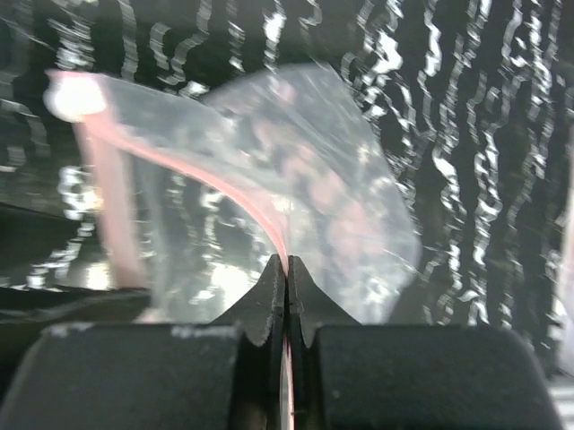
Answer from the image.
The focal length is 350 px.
**Question:** Which object has the greater depth, the surface at (444, 405) or the surface at (341, 199)?
**Answer:** surface at (341, 199)

**Question:** The surface at (538, 167) or the surface at (254, 169), farther from camera?
**Answer:** surface at (538, 167)

**Question:** Measure the surface at (300, 251) to the surface at (254, 169), straight line. Report lengths in centimetres.
**Answer:** 10.0

**Question:** In this picture, how far from the camera is the surface at (365, 227)? Report lengths in centimetres.
**Answer:** 39.1

**Question:** Need depth of the surface at (540, 54) from the camera. Report lengths in centimetres.
**Answer:** 40.9

**Question:** Between the surface at (444, 405) and the surface at (540, 54), how far is it? Report lengths in centimetres.
**Answer:** 51.7

